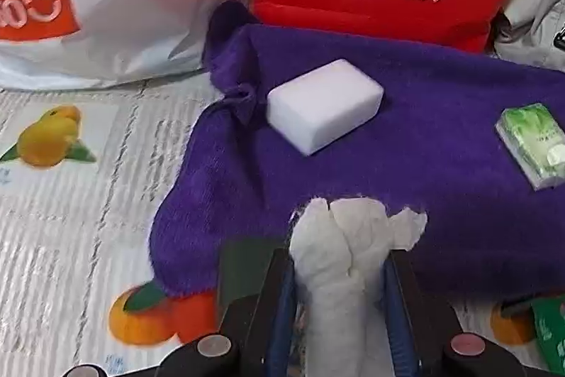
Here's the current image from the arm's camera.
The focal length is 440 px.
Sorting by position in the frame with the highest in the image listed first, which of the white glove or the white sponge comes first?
The white sponge.
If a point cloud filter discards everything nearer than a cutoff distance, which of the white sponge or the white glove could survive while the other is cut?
The white sponge.
